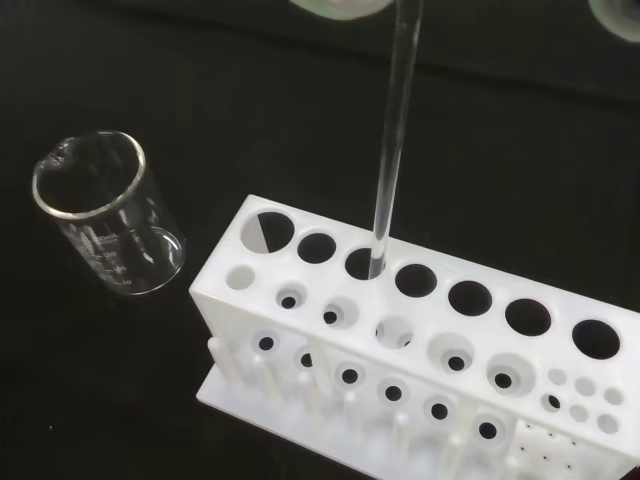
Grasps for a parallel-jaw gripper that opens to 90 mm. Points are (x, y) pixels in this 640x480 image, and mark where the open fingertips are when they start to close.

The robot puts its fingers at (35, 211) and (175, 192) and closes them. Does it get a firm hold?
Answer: Yes

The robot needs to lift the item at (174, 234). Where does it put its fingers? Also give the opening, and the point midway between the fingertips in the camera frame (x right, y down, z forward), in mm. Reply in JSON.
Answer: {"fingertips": [[37, 231], [167, 165]], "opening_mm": 90, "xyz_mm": [-141, -28, 397]}

